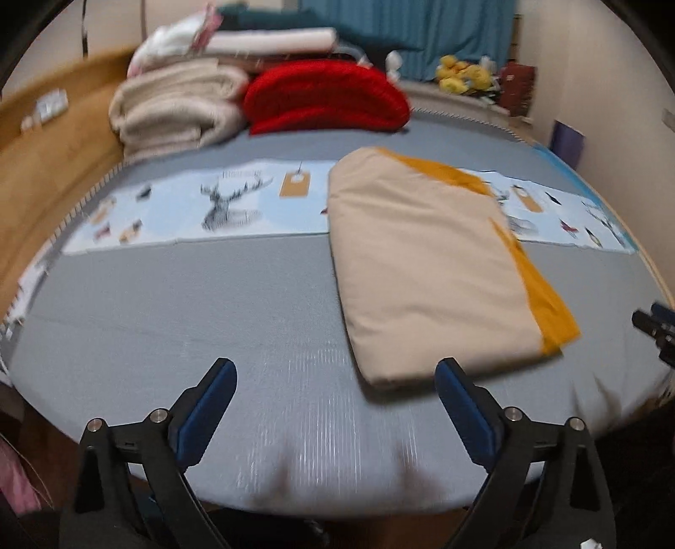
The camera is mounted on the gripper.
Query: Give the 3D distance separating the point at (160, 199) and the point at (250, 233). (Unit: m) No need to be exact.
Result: About 0.34 meters, straight-line.
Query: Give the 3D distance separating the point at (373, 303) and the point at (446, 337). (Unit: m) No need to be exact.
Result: About 0.08 meters, straight-line.
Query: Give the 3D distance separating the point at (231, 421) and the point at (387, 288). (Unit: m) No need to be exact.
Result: About 0.22 meters, straight-line.
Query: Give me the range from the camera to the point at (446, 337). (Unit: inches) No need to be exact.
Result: I'd estimate 9 inches.
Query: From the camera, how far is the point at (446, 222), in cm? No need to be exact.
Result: The point at (446, 222) sits about 32 centimeters away.
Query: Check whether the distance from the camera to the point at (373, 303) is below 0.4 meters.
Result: yep
